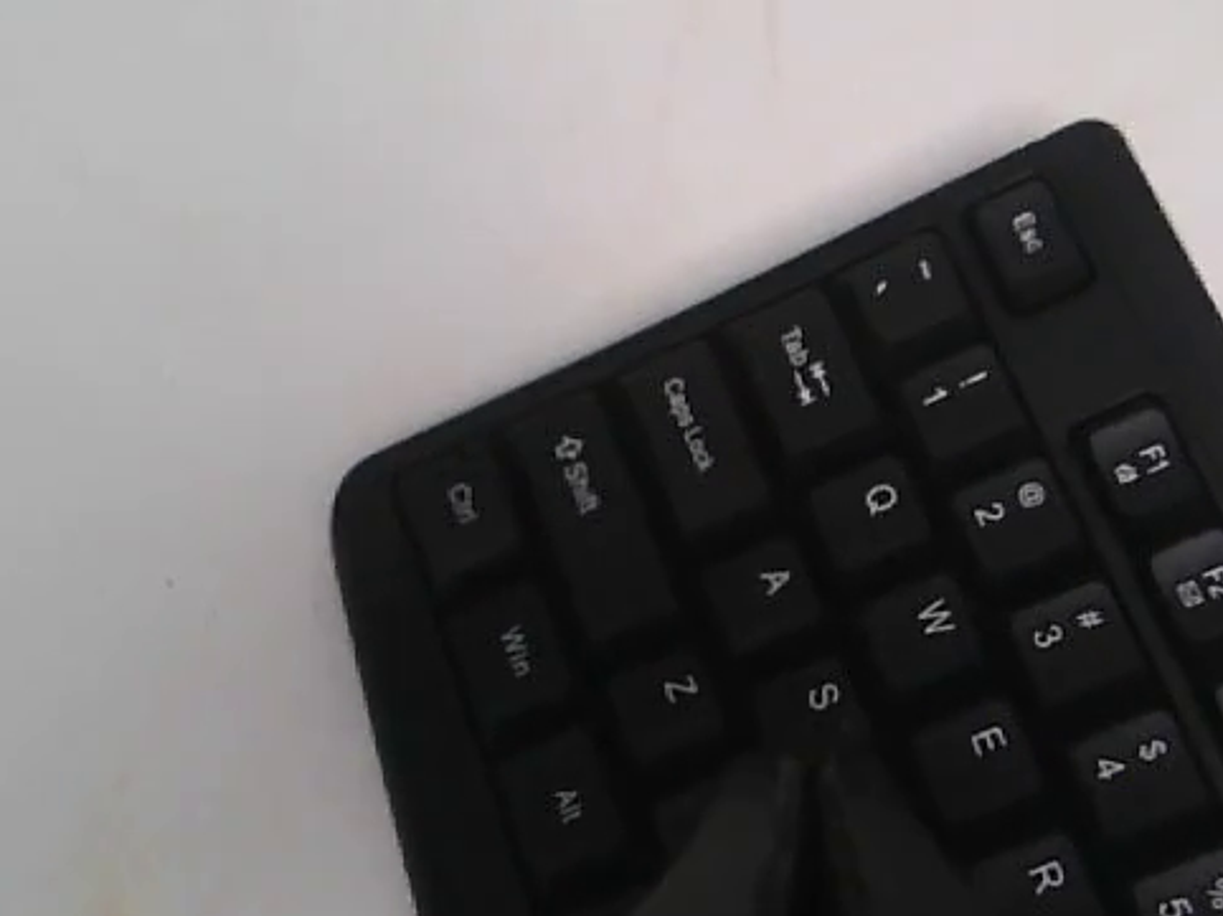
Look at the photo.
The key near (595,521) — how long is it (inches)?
1.5 inches
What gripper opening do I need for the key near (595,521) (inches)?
0.6 inches
